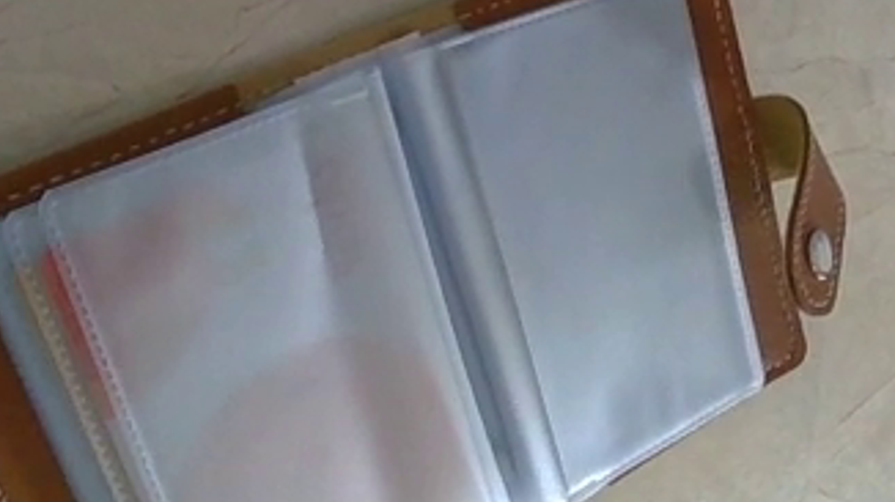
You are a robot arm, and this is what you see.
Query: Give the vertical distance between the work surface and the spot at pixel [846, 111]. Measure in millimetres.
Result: 0 mm
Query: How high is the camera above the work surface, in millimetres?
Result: 175 mm
